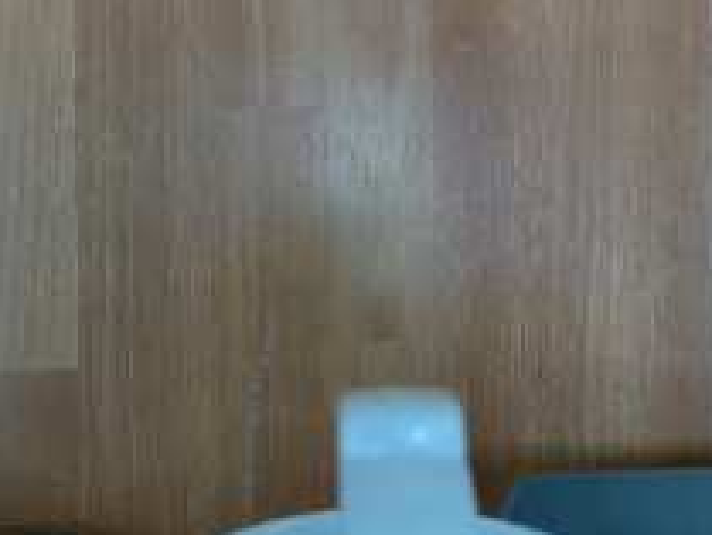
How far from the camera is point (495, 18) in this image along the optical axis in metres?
0.242

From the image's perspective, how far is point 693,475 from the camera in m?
0.229

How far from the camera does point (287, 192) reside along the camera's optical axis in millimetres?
237

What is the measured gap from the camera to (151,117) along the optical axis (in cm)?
23.3

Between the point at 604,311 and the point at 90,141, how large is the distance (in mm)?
125

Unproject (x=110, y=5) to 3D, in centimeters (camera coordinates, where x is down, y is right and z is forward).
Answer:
(-5.9, -5.5, 23.1)

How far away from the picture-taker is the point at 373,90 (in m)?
0.239

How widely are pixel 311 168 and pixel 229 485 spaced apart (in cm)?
7.4

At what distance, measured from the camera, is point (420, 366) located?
0.793 ft

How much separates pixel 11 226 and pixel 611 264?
138 mm

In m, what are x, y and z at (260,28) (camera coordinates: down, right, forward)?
(-0.054, -0.022, 0.235)

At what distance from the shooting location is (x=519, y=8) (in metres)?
0.243

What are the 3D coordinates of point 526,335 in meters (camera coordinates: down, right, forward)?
(0.016, 0.040, 0.245)

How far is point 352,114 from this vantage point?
239mm

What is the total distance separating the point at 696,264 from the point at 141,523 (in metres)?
0.141

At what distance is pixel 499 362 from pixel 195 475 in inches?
2.92

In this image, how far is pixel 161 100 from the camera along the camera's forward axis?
233 mm

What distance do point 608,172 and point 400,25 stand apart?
0.059m
